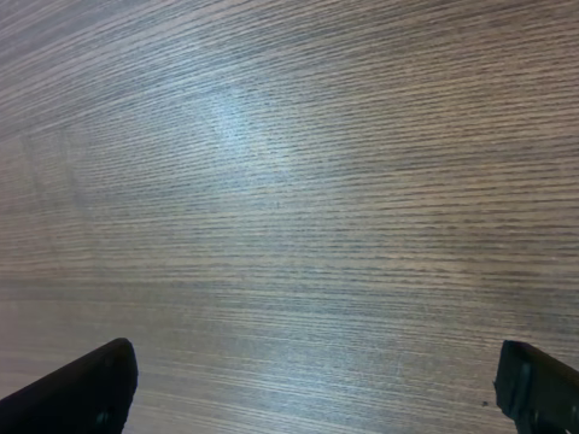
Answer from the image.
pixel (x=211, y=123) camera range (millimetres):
204
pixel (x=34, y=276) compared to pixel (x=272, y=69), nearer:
pixel (x=272, y=69)
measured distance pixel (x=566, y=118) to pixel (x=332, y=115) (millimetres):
91
